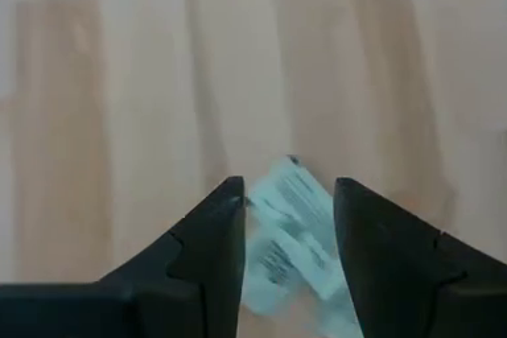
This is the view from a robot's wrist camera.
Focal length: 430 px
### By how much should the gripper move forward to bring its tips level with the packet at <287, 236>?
Something like 7.4 cm.

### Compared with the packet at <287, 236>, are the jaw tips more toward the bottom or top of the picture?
The jaw tips are closer to the top edge than the packet at <287, 236>.

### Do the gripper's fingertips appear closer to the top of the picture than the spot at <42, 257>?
Yes.

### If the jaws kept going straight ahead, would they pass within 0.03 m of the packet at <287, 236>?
no

